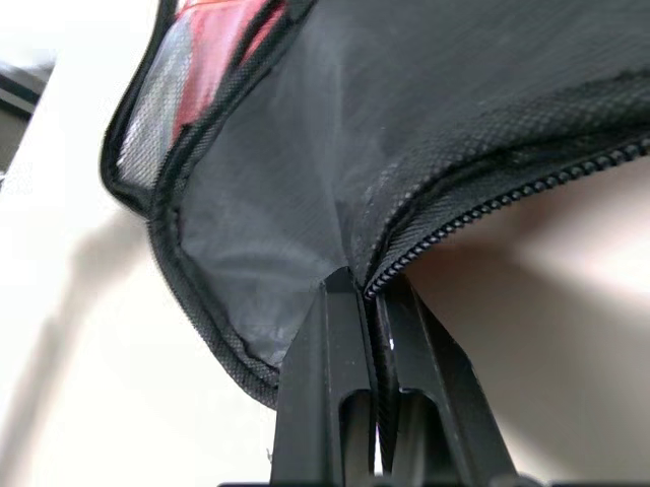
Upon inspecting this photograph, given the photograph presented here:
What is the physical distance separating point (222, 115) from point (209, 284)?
70mm

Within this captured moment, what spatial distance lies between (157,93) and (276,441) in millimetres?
191

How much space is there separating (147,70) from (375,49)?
152 mm

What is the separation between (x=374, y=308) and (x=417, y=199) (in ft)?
0.072

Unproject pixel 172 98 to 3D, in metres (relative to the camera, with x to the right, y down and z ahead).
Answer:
(-0.071, -0.069, 0.191)

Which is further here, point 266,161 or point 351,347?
point 266,161

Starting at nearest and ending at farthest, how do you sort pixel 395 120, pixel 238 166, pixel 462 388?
pixel 462 388 → pixel 395 120 → pixel 238 166

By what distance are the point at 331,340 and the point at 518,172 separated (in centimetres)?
4.0

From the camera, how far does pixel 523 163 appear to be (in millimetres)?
63

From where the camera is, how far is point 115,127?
0.213 meters

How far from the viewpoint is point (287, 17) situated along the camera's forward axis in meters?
0.154

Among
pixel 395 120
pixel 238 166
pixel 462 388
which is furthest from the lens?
pixel 238 166

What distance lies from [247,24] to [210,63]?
0.92 inches

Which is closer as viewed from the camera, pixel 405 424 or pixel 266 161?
pixel 405 424

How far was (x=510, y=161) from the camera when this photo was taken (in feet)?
0.209

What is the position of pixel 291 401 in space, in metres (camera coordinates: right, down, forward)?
(-0.004, 0.024, 0.060)

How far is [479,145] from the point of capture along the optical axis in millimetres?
64

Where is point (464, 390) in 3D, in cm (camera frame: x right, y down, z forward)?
(2.2, 2.3, 6.1)

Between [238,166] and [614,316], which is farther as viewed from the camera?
[238,166]

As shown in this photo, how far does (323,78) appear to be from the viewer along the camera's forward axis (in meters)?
0.122

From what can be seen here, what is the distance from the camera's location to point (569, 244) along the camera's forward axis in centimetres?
8.5

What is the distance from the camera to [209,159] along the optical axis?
0.512 ft

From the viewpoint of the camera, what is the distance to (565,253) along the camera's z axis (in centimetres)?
8.5
